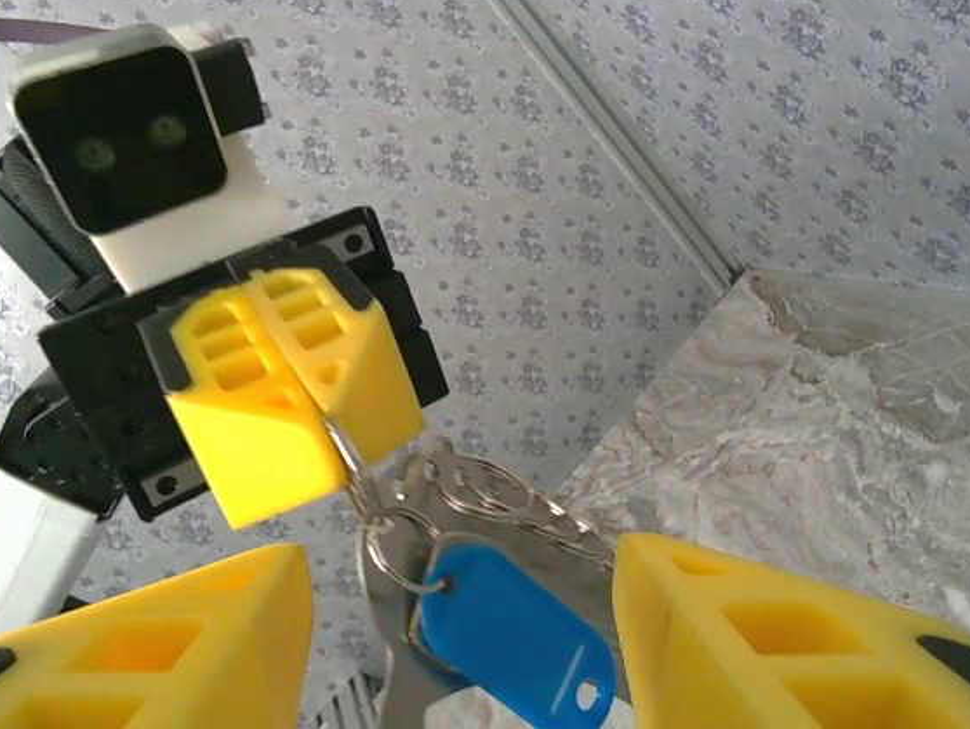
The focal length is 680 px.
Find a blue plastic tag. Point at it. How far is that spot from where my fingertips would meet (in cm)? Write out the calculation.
Where the fingertips would meet: pixel (460, 569), depth ≈ 9.3 cm
Blue plastic tag: pixel (494, 625), depth ≈ 13.2 cm
Ahead = object depth − fingertip depth = 13.2 − 9.3 = 3.9 cm
Right of the fingertips ≈ 0.7 cm
Down from the fingertips ≈ 2.6 cm
Distance = √(ahead² + right² + down²) = √(3.9² + 0.7² + 2.6²) = 4.7 cm
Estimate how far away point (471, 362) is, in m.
0.864
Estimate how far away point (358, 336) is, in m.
0.148
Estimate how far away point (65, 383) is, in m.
0.179
